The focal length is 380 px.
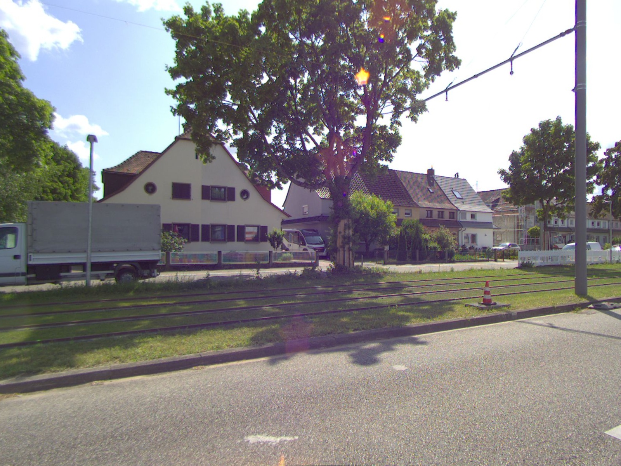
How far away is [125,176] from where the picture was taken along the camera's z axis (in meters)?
27.6

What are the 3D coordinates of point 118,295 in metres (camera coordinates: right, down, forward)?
(-5.34, 1.67, 11.02)

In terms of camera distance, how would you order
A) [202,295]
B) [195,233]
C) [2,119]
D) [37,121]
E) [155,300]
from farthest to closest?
[195,233] > [37,121] > [2,119] > [202,295] > [155,300]

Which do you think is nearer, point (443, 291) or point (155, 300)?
point (155, 300)

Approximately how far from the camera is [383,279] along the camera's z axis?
15.1 m

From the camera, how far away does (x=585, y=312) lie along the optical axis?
807cm

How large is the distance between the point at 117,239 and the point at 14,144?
3.86 metres

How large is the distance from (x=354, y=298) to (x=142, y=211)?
821 cm

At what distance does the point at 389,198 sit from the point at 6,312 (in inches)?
1232

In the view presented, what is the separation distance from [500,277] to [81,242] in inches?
617

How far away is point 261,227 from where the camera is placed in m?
30.4

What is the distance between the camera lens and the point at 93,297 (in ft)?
34.2

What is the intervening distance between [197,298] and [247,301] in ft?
4.57

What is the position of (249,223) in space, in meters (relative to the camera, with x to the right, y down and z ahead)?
(-4.69, -0.70, 30.11)

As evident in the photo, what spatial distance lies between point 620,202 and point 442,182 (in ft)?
67.1

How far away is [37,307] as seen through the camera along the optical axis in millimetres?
9058

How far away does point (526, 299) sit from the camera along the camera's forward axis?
30.0 ft

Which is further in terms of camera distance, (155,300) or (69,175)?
(69,175)

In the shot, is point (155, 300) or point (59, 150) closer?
point (155, 300)

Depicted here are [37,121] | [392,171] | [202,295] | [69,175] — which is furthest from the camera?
[392,171]

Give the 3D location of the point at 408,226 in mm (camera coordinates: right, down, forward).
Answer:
(8597, -492, 33071)

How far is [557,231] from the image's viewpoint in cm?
5676

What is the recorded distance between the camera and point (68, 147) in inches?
1641
